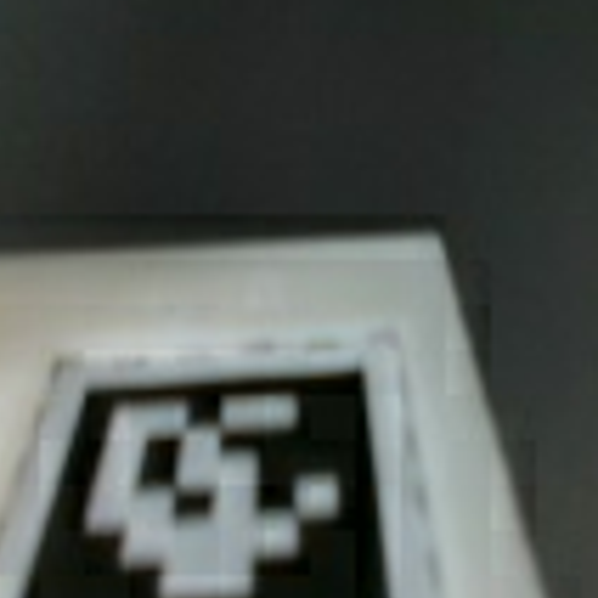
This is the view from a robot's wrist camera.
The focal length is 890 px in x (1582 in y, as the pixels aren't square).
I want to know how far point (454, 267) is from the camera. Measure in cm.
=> 14 cm
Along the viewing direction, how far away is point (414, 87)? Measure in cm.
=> 14 cm
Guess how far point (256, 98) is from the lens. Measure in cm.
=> 14 cm
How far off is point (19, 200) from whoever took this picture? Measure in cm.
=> 14 cm
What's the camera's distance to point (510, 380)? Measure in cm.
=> 15 cm
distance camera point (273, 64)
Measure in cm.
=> 14 cm
